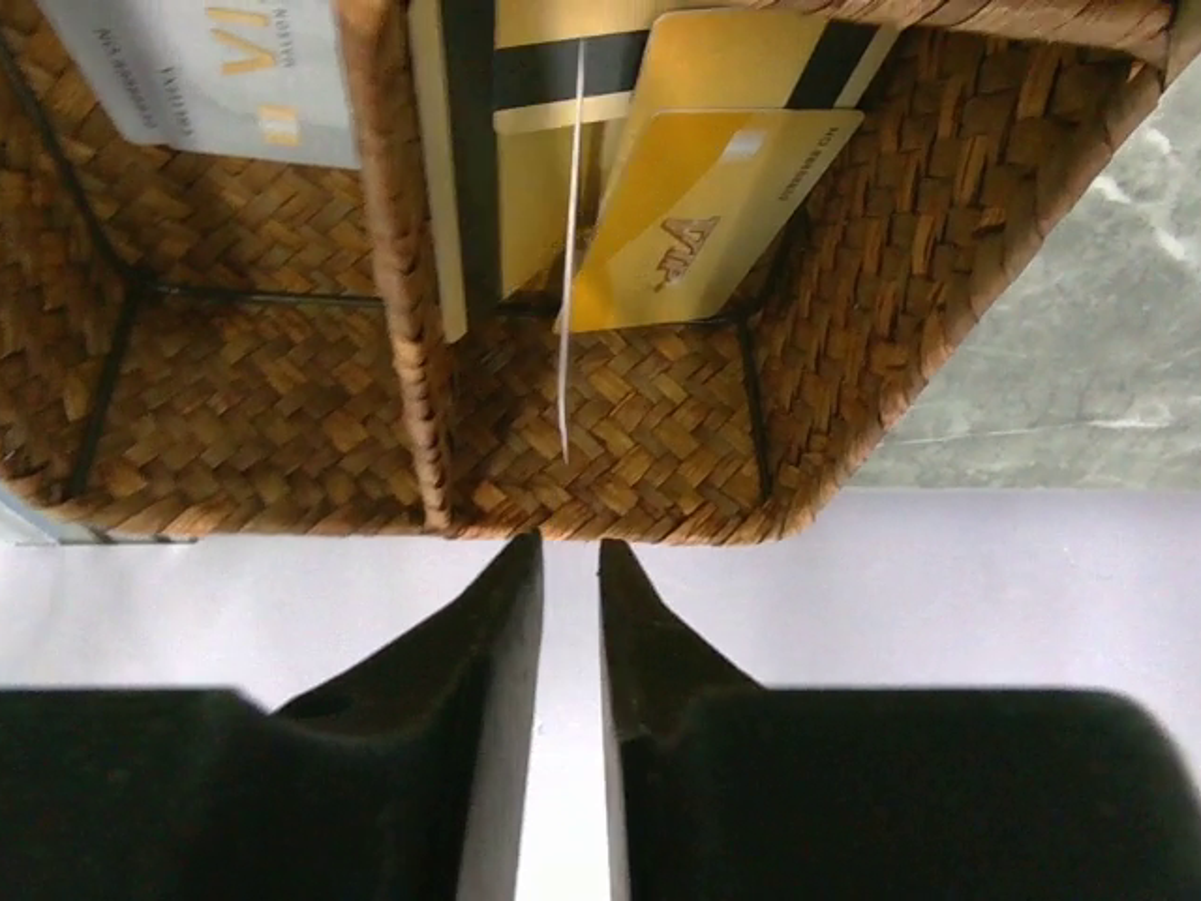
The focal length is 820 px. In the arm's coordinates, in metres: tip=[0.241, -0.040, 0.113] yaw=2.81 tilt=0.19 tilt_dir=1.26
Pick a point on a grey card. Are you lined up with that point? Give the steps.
Grey card: at (216, 79)
Where the gripper would land: (573, 221)
Offset right in the image ≈ -0.077 m
Offset up in the image ≈ 0.025 m
Image right, in the arm's axes = (cos(yaw), sin(yaw)) = (cos(2.81), sin(2.81)) = (-0.946, 0.326)
Image up, in the arm's axes = (-sin(yaw), cos(yaw)) = (-0.326, -0.946)
Move = offset right × image right + offset up × image up = -0.077 × (-0.946, 0.326) + 0.025 × (-0.326, -0.946) = (0.065, -0.049) m
Goal = tip + move = (0.241, -0.040) + (0.065, -0.049) = (0.306, -0.089) m
Length of the move = √(0.065² + (-0.049)²) = 0.081 m
Lined up (within 0.02 m)? 0.081 ≥ 0.02, so no
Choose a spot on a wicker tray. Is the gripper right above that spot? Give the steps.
Wicker tray: at (149, 310)
Where the gripper would land: (573, 221)
Offset right in the image ≈ -0.123 m
Offset up in the image ≈ -0.042 m
Image right, in the arm's axes = (cos(yaw), sin(yaw)) = (cos(2.81), sin(2.81)) = (-0.946, 0.326)
Image up, in the arm's axes = (-sin(yaw), cos(yaw)) = (-0.326, -0.946)
Move = offset right × image right + offset up × image up = -0.123 × (-0.946, 0.326) + (-0.042) × (-0.326, -0.946) = (0.130, 0.000) m
Goal = tip + move = (0.241, -0.040) + (0.130, 0.000) = (0.371, -0.040) m
Length of the move = √(0.130² + 0.000²) = 0.130 m
Lined up (within 0.02 m)? 0.130 ≥ 0.02, so no
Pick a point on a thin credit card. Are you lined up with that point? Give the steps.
Thin credit card: at (725, 167)
Where the gripper would land: (573, 221)
Offset right in the image ≈ 0.035 m
Offset up in the image ≈ 0.010 m
Image right, in the arm's axes = (cos(yaw), sin(yaw)) = (cos(2.81), sin(2.81)) = (-0.946, 0.326)
Image up, in the arm's axes = (-sin(yaw), cos(yaw)) = (-0.326, -0.946)
Move = offset right × image right + offset up × image up = 0.035 × (-0.946, 0.326) + 0.010 × (-0.326, -0.946) = (-0.036, 0.002) m
Goal = tip + move = (0.241, -0.040) + (-0.036, 0.002) = (0.205, -0.038) m
Length of the move = √((-0.036)² + 0.002²) = 0.036 m
Lined up (within 0.02 m)? 0.036 ≥ 0.02, so no
